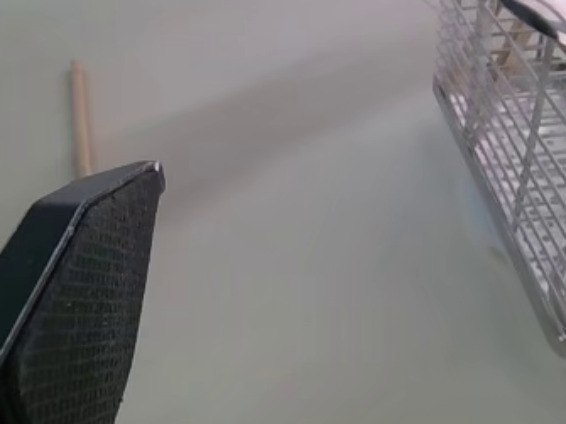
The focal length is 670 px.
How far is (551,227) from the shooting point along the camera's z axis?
0.306 meters

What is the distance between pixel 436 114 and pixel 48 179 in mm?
240

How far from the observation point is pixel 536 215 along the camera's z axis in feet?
1.001

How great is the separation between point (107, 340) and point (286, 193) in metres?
0.294

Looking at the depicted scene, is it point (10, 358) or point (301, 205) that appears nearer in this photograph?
point (10, 358)

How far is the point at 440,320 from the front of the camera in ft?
0.997

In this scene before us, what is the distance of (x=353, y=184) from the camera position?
37.3 centimetres

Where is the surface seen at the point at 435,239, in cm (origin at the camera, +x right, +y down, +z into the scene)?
(7.7, 1.3, 33.9)

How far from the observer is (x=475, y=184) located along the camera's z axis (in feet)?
1.193

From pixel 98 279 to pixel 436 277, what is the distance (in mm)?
263

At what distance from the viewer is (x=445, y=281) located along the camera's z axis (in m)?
0.320

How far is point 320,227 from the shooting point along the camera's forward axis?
1.155ft

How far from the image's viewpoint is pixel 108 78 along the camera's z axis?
1.544 feet

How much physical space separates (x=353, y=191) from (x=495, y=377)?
0.128 metres

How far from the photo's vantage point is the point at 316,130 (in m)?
0.412

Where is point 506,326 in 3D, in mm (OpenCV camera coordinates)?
(98, 50, 299)

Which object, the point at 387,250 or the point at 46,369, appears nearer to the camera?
the point at 46,369

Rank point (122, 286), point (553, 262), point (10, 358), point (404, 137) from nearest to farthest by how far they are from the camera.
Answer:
point (10, 358) → point (122, 286) → point (553, 262) → point (404, 137)

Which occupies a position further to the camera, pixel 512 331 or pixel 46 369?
pixel 512 331

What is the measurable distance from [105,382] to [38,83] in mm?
439

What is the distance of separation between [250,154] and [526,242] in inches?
6.47

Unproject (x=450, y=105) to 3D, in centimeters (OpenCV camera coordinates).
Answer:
(10.1, -6.4, 39.6)

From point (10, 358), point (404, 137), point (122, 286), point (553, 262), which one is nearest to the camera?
point (10, 358)
